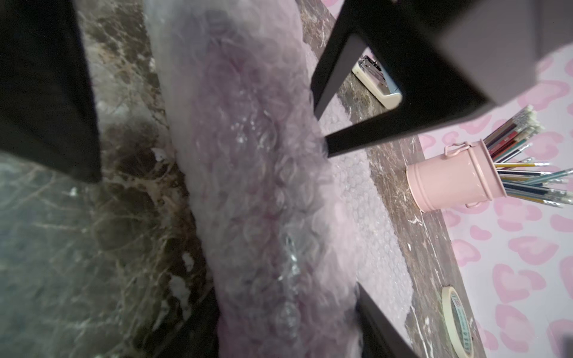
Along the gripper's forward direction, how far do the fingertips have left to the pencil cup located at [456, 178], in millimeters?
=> 230 mm ahead.
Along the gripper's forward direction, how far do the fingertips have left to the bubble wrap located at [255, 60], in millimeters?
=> 18 mm ahead.
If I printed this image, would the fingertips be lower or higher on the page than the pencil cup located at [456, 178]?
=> The fingertips are lower in the image.
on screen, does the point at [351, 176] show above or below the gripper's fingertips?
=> In the shot, the point at [351, 176] is above the gripper's fingertips.
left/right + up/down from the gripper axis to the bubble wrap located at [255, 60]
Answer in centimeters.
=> Go 1.1 cm to the left and 9.1 cm up.
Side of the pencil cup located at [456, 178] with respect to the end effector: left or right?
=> Right, no doubt.
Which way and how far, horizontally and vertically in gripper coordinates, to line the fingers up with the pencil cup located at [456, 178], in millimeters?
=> To center the pencil cup located at [456, 178] on the tool axis, the gripper moves 276 mm to the right and 54 mm down.
